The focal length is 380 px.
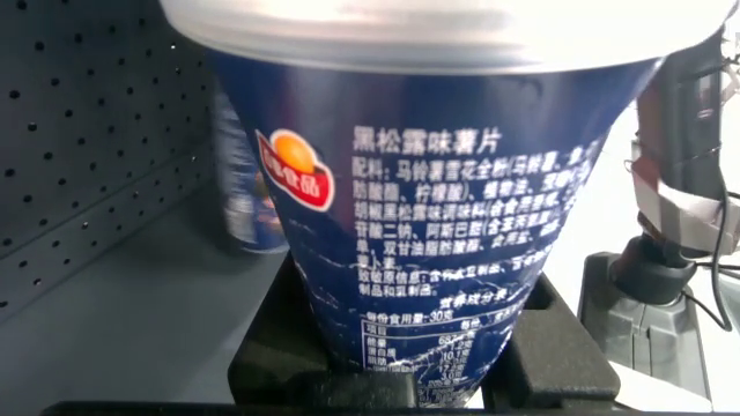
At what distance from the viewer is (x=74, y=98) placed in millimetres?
271

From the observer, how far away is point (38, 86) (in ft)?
0.810

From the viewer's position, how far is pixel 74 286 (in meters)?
0.322

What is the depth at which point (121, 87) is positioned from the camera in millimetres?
300

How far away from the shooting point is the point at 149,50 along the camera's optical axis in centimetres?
30.9

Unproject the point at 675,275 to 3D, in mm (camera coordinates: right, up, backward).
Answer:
(380, -81, -481)

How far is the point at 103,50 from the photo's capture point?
10.84 inches

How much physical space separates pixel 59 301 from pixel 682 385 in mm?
642

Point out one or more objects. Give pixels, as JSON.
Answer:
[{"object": "can", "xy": [428, 231]}]

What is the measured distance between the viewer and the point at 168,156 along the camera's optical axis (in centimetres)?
37.7

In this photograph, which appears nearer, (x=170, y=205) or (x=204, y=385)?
(x=204, y=385)

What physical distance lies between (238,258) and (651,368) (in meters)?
0.490

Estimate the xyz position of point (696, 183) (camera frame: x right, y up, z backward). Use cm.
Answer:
(29.5, 2.6, -34.9)

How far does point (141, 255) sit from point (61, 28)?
0.198 m

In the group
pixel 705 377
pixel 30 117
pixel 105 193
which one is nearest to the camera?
pixel 30 117

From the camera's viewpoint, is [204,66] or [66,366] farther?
[204,66]

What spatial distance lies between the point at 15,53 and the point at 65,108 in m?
0.046

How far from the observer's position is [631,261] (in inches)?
20.19
